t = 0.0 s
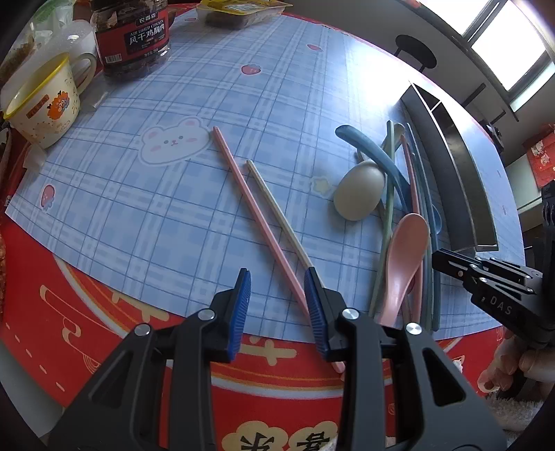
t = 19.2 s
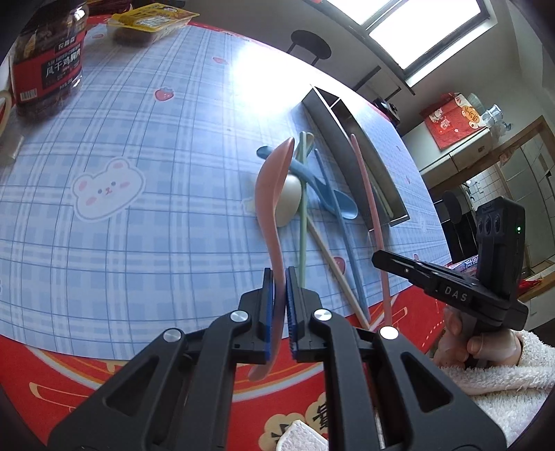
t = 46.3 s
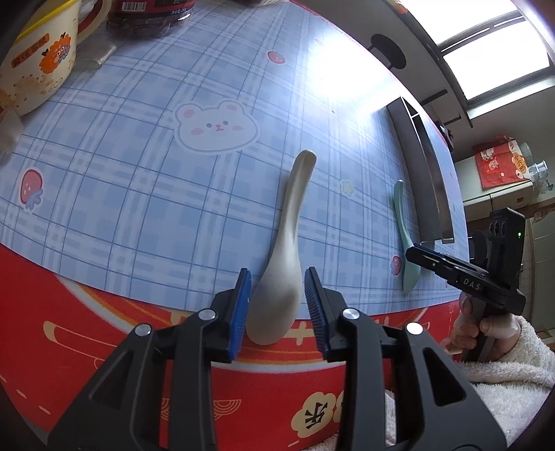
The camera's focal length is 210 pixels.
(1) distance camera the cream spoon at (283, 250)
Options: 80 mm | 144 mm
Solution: 144 mm
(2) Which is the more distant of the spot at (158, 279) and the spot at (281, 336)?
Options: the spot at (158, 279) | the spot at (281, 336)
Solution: the spot at (281, 336)
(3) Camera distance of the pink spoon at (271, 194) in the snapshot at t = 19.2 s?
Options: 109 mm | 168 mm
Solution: 109 mm
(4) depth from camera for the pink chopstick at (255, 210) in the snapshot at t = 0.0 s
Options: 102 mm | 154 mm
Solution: 154 mm
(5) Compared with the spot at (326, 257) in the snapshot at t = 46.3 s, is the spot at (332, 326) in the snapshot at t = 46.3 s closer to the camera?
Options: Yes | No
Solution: Yes
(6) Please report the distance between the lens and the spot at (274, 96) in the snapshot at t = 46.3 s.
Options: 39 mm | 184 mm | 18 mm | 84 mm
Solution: 184 mm
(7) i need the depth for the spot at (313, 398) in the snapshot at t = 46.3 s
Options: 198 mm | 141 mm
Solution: 141 mm
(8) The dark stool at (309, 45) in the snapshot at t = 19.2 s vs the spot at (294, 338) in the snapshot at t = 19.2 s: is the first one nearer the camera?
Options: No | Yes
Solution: No
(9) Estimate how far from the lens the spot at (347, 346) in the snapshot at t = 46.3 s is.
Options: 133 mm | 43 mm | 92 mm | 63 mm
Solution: 63 mm
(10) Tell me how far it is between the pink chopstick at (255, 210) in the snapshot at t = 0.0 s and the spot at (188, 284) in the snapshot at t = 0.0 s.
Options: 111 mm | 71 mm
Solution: 71 mm
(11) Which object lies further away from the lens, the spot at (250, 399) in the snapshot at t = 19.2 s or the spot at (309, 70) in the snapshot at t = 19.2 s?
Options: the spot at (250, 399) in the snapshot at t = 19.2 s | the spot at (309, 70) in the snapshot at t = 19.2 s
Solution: the spot at (309, 70) in the snapshot at t = 19.2 s
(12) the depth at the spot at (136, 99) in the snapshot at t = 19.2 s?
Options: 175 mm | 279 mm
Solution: 175 mm
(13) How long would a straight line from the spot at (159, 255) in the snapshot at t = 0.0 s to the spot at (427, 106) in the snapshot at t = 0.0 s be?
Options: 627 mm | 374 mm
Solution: 374 mm
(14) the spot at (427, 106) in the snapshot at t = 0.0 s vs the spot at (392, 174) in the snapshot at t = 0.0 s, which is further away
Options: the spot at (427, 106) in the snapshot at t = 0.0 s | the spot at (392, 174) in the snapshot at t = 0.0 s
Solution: the spot at (427, 106) in the snapshot at t = 0.0 s
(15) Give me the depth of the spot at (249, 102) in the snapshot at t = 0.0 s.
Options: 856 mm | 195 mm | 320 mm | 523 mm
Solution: 195 mm
